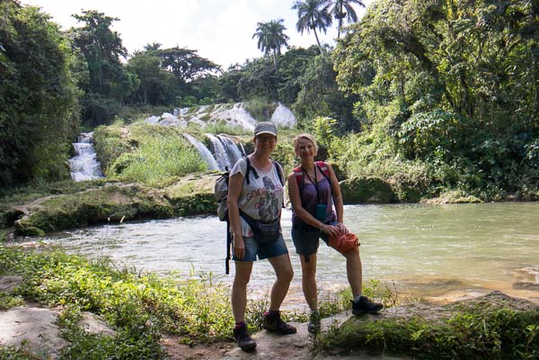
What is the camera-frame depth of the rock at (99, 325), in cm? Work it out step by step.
Opposite edges: (79, 321), (116, 332)
Physical size parallel to the image plane ≈ 28.2 cm
Size in the image = √((116 − 79)² + (332 − 321)²) = 39 px
Focal length ≈ 440 px
Distance = focal length × physical size / size in the image = 440 × 28.2 / 39 = 318.2 cm
